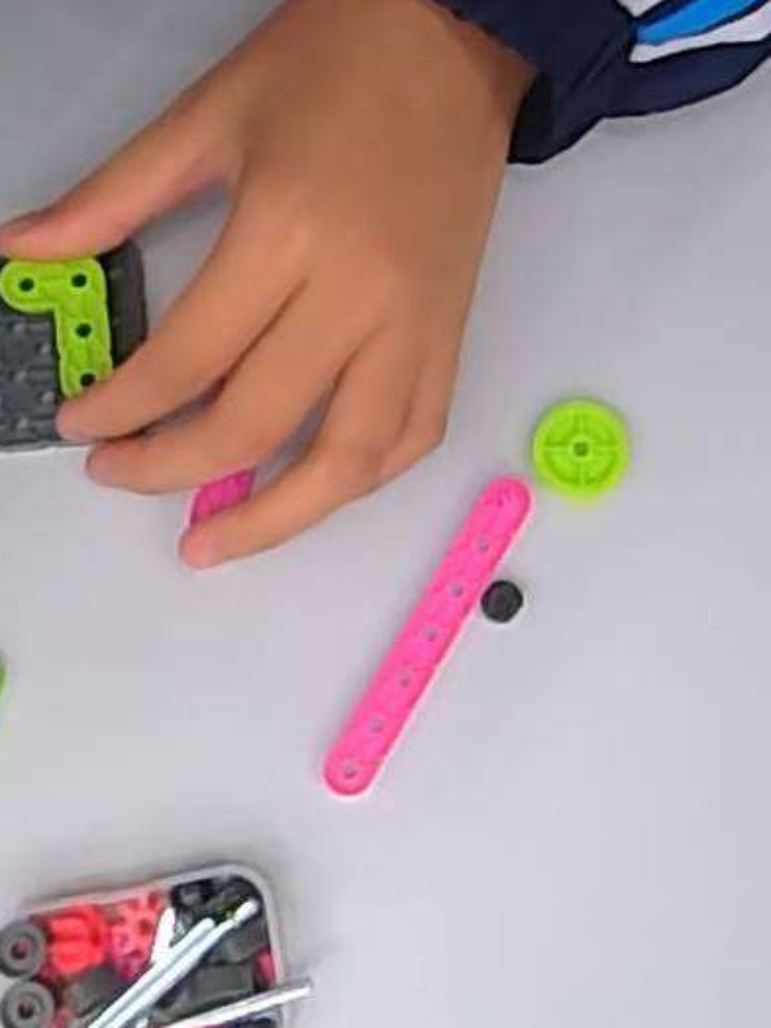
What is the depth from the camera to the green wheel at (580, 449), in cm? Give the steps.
Edge pixels: (580, 397), (580, 500)
Physical size across the line of sight ~ 2.6 cm
Apparent size = 500 - 397 = 103 px
Focal length ~ 1260 px
Distance = focal length * physical size / apparent size = 1260 * 2.6 / 103 = 31.8 cm
